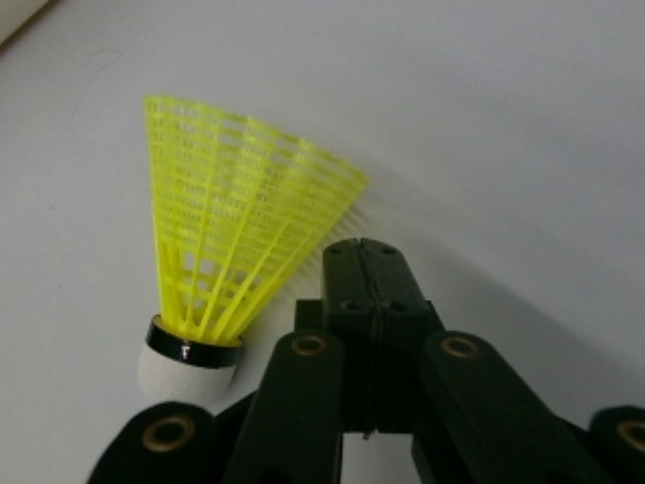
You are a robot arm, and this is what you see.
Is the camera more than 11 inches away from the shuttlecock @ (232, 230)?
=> Nope
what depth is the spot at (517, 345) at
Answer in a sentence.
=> From where the picture was taken, the spot at (517, 345) is about 4.4 inches away.
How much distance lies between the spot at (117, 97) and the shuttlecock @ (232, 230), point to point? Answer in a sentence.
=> A string stretched from the spot at (117, 97) to the shuttlecock @ (232, 230) would measure 5.0 inches.
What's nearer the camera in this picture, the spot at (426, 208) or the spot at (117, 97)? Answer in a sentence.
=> Of the spot at (426, 208) and the spot at (117, 97), nearest the camera position is the spot at (426, 208).
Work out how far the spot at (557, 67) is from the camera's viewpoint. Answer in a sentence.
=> Seen from the camera, the spot at (557, 67) lies at a depth of 5.6 inches.
